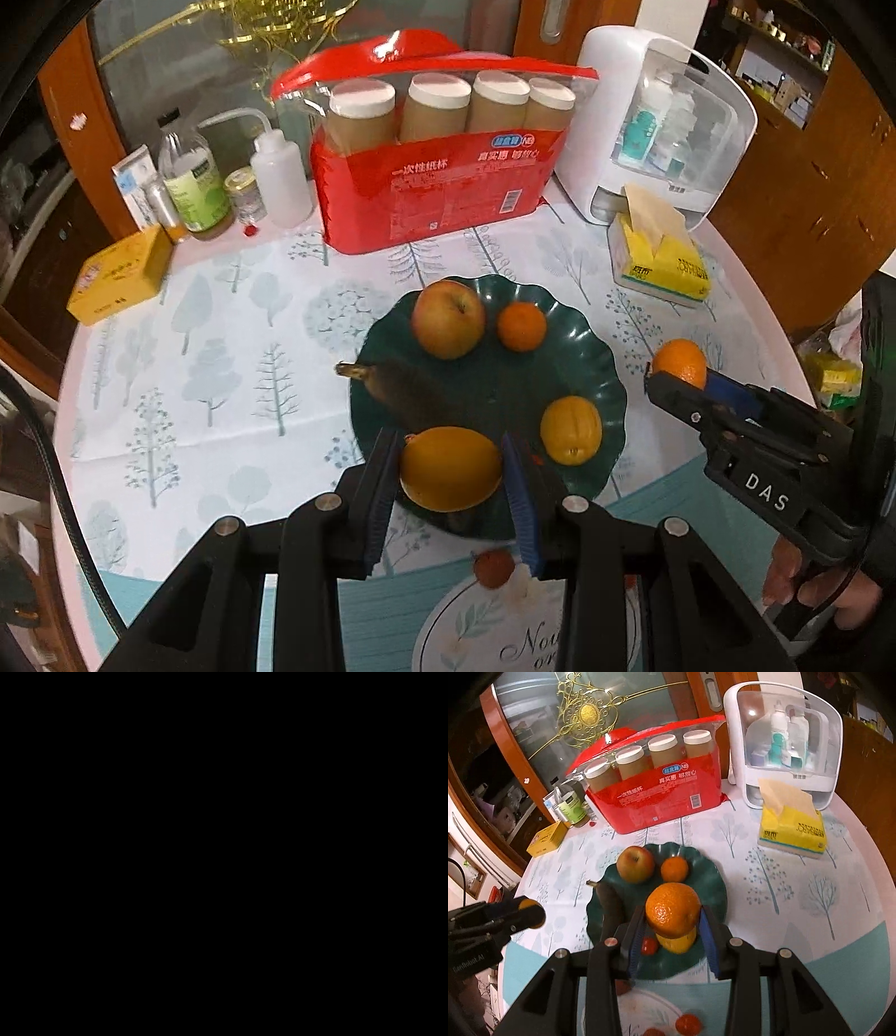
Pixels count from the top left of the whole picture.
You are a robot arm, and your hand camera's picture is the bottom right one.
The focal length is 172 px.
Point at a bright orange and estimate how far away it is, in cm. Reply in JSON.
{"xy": [673, 910], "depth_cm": 10.2}
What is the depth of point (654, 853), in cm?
32.3
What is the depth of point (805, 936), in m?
0.181
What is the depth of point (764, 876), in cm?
25.9
